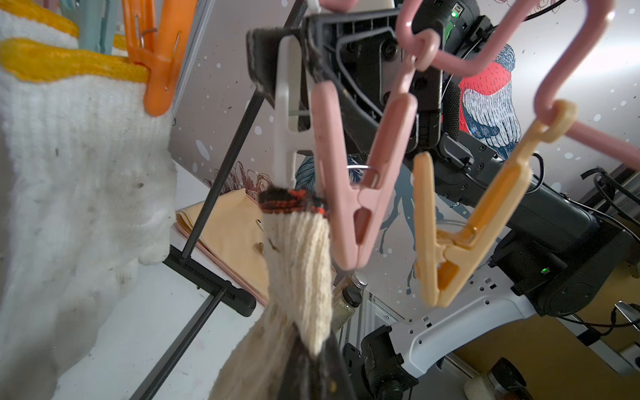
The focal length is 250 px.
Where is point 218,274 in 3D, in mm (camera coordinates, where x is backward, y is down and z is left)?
(-505, 141, 207)

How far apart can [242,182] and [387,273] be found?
0.505 m

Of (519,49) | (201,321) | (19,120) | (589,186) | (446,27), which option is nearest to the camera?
(19,120)

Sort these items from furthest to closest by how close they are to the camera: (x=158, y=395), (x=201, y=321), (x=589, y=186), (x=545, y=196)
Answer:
(x=589, y=186)
(x=201, y=321)
(x=158, y=395)
(x=545, y=196)

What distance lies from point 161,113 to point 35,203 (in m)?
0.065

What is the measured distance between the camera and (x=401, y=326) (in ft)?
1.426

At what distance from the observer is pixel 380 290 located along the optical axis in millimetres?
772

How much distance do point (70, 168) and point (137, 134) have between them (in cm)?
3.2

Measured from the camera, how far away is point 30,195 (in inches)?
3.95

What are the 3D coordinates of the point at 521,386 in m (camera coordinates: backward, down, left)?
(-0.618, 0.407, -0.471)

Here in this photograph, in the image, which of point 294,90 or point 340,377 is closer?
point 340,377

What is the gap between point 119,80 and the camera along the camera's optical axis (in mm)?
108

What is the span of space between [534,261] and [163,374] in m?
0.514

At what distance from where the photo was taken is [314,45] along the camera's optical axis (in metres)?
0.077

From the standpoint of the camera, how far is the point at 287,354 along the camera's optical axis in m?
0.071

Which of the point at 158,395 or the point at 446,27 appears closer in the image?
the point at 446,27

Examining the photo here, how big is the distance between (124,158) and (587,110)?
2.591 feet

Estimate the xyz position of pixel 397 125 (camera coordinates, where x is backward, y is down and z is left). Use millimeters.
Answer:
(-89, -24, -27)

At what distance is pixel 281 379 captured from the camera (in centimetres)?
6.7

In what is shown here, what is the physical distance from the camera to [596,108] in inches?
21.00

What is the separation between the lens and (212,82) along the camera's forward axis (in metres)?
0.688

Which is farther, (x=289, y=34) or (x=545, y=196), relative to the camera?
(x=545, y=196)

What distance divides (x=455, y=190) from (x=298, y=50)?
20.6 centimetres
